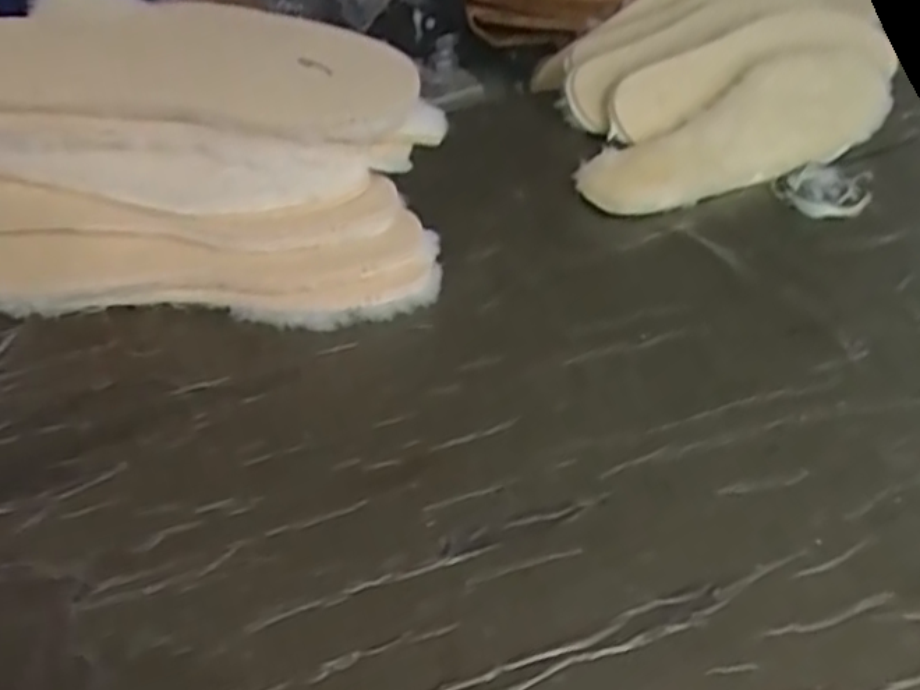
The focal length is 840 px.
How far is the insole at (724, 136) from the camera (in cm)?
64.8
